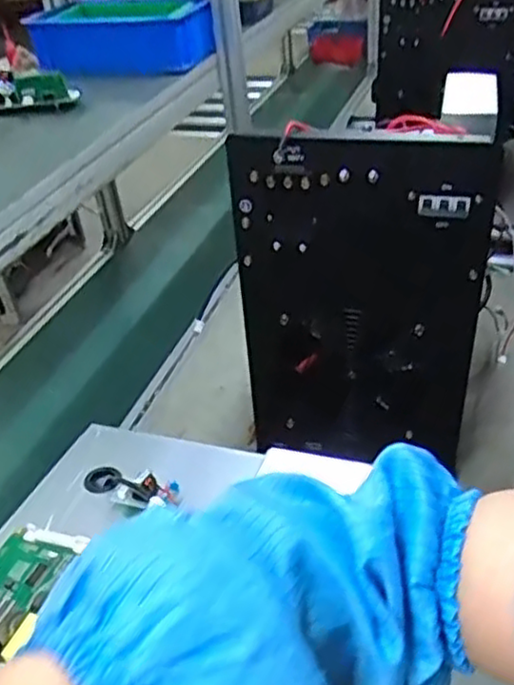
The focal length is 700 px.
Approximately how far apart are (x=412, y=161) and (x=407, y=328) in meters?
0.19

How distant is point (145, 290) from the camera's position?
1.58 metres

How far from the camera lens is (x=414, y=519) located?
0.25 meters

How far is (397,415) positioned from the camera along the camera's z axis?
0.91m

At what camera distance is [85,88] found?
116.2 centimetres

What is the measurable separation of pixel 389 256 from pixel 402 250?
0.048 feet

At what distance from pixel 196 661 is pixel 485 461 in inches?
34.64

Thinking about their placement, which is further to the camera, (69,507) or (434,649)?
(69,507)

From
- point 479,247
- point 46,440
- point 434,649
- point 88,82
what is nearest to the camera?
point 434,649

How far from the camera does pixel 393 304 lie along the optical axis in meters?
0.82

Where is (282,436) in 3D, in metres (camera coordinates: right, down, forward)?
(0.036, 0.134, 0.972)

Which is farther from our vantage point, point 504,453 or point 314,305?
point 504,453

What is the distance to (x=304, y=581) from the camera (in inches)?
9.14

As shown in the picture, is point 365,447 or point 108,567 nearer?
point 108,567

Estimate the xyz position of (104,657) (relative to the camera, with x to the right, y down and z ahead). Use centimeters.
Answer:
(-4.5, 9.1, 19.3)

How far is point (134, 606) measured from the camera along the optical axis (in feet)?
0.66

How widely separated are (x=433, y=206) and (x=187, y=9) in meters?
0.73

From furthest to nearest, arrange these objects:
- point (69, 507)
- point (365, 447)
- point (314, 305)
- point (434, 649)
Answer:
point (365, 447) > point (314, 305) > point (69, 507) > point (434, 649)

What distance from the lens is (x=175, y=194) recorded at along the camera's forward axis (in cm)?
173.3

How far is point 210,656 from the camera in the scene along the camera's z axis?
19.2cm

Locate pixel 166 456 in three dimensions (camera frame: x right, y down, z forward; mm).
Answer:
(-78, 99, 598)

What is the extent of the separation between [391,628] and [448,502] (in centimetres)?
6.5

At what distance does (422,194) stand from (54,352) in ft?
2.97
